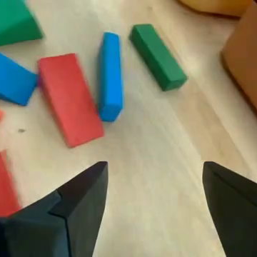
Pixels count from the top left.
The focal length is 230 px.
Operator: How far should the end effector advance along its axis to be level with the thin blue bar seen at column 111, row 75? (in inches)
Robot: 3.3 inches
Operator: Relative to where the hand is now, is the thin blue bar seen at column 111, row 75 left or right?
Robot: left
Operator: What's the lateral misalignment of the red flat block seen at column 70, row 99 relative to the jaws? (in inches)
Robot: left by 2.2 inches
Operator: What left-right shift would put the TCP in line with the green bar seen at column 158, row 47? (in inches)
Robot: right by 0.5 inches
